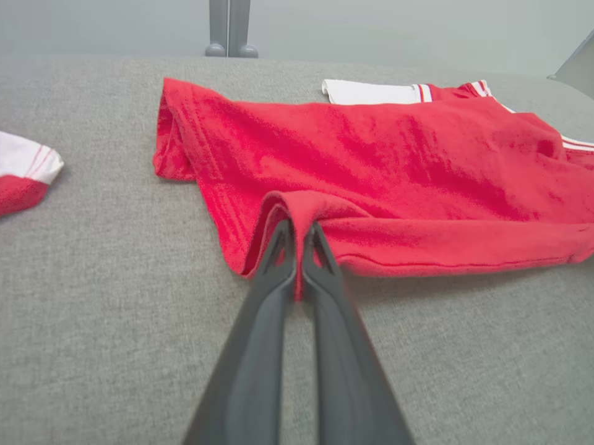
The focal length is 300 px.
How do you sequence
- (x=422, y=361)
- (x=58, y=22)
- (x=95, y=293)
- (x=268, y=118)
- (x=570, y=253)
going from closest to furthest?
(x=95, y=293) < (x=422, y=361) < (x=268, y=118) < (x=570, y=253) < (x=58, y=22)

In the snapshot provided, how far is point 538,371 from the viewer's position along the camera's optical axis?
0.186 m

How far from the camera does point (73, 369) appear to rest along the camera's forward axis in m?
0.134

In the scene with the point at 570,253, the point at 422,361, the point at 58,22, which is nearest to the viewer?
the point at 422,361

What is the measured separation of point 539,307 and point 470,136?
0.434ft

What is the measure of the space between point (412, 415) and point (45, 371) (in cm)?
17.8

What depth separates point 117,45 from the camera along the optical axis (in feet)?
1.693

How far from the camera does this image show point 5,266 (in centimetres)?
14.9

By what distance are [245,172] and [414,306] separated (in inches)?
5.28

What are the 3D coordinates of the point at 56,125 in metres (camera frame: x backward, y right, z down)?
(-0.209, -0.176, -0.071)

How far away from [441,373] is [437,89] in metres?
0.300

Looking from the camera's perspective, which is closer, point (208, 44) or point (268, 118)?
point (268, 118)

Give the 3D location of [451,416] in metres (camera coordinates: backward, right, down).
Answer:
(-0.162, 0.082, 0.104)

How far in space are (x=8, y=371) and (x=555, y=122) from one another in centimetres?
56.8

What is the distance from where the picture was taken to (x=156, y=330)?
15.0cm

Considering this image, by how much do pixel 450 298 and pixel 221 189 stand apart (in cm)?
16.3

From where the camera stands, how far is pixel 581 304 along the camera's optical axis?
0.724 feet

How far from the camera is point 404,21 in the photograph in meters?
0.636

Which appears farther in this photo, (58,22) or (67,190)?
(58,22)

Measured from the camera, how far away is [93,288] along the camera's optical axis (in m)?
0.153

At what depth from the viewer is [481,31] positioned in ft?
2.313

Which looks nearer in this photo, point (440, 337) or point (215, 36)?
point (440, 337)

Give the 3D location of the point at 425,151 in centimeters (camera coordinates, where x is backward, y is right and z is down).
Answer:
(-23.1, 9.8, -5.4)
